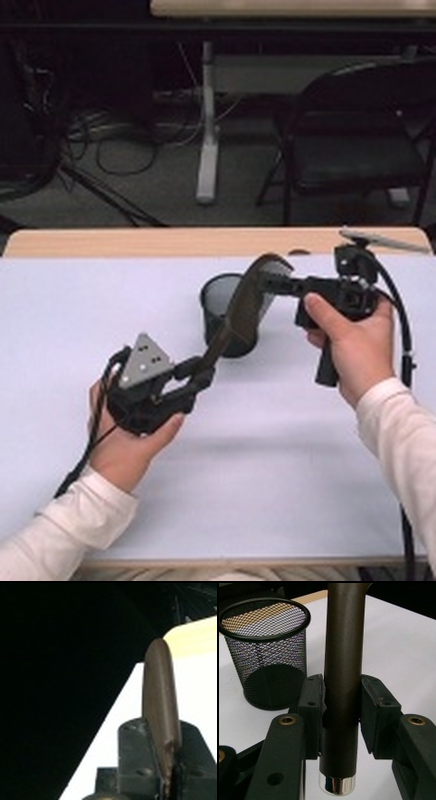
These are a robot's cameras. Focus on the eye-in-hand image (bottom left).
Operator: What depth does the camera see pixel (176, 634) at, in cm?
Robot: Maybe 65.1 cm.
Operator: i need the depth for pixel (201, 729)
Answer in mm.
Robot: 418 mm from the camera.
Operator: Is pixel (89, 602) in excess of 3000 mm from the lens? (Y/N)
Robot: N
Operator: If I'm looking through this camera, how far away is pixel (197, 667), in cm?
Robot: Pixel (197, 667) sits about 50.2 cm away.
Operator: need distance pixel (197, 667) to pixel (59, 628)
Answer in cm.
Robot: Around 93.5 cm, point to point.
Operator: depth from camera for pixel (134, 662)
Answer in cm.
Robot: Approximately 157.8 cm.
